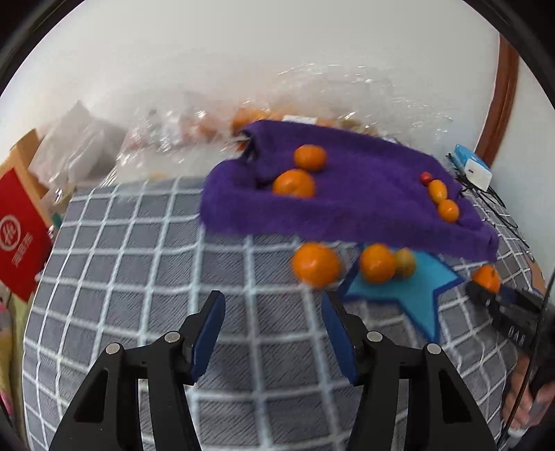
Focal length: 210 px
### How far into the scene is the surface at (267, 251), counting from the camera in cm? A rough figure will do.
18 centimeters

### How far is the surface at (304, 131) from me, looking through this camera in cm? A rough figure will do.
30 centimeters

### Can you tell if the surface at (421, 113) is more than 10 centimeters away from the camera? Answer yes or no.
Yes

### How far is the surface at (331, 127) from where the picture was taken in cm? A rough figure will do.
30 centimeters

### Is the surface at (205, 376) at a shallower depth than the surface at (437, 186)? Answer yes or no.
Yes

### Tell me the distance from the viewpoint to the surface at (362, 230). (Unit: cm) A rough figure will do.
18 centimeters

